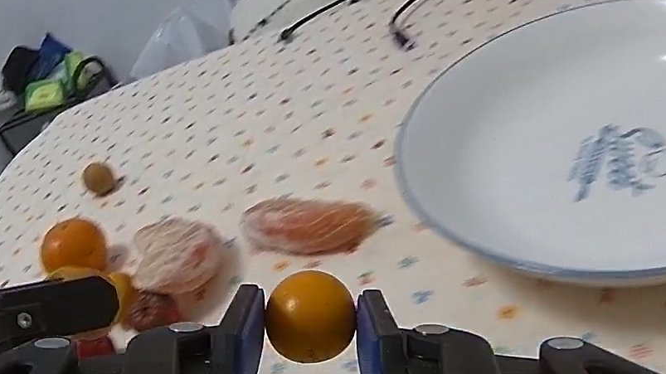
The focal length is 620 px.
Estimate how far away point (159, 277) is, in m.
0.284
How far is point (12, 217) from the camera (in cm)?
49.2
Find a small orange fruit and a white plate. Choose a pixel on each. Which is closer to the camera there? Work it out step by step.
Small orange fruit: at (308, 314), depth ≈ 12.7 cm
White plate: at (630, 142), depth ≈ 26.6 cm
Comparison: 12.7 < 26.6
Closer: small orange fruit
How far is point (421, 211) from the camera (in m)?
0.234
